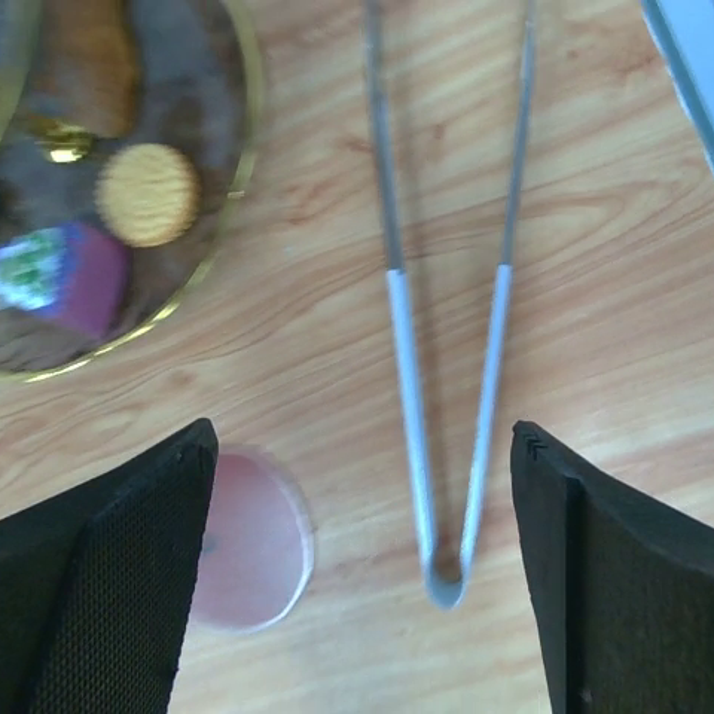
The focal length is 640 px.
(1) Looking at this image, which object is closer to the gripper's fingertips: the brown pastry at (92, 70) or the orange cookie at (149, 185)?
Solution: orange cookie
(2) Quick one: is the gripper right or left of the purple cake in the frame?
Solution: right
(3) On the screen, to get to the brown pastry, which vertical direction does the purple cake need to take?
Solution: up
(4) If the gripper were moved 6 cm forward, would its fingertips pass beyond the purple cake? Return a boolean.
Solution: False
